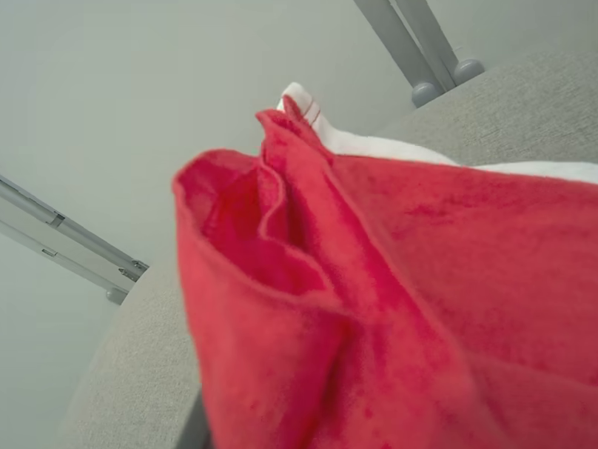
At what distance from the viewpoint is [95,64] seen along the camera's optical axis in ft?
2.159

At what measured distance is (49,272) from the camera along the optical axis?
1.015 m

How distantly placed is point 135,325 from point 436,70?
1.894 feet

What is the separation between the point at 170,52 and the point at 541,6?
56.0 centimetres

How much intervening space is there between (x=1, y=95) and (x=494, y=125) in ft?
3.116

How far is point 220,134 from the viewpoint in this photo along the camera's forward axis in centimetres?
73.2

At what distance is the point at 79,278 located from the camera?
1.068 metres

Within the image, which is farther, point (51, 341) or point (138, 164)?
point (51, 341)

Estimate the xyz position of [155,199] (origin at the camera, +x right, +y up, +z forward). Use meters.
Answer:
(-0.370, 0.064, 0.916)

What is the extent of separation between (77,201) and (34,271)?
0.241 metres

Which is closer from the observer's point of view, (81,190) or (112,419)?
(112,419)

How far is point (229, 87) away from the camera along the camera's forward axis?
25.68 inches

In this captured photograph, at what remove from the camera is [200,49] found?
1.992 ft

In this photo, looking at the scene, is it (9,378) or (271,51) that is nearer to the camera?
(271,51)

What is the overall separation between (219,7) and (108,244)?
837 millimetres

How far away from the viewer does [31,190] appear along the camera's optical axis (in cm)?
97.3

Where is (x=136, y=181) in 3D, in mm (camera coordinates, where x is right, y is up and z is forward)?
(-403, 106, 879)

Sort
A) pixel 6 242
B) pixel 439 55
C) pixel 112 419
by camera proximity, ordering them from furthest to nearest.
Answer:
pixel 6 242
pixel 439 55
pixel 112 419

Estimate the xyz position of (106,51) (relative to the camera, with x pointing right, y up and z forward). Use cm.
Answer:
(-35.2, 31.7, 63.4)

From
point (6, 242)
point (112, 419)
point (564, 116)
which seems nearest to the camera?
point (564, 116)

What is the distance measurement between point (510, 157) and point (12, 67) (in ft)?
2.923

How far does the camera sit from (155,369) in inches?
13.89

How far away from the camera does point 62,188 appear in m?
0.946
